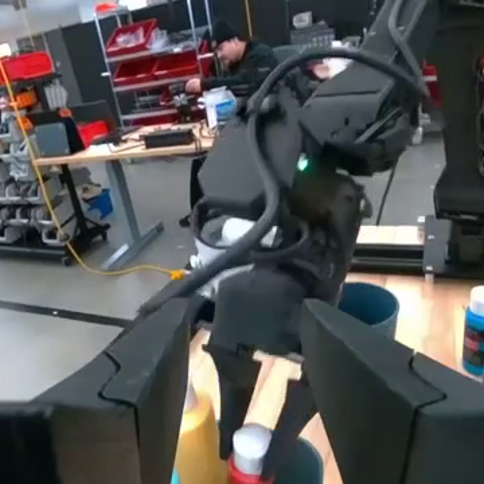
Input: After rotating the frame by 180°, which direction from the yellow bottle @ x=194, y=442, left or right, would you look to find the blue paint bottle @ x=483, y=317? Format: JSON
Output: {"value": "left"}
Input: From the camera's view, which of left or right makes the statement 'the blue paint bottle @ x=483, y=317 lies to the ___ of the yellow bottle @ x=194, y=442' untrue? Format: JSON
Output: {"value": "left"}
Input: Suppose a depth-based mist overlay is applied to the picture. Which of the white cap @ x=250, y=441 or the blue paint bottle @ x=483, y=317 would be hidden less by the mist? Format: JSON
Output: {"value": "the white cap"}
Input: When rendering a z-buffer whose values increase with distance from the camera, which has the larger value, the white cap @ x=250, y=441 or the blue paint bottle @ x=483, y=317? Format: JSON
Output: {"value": "the blue paint bottle"}
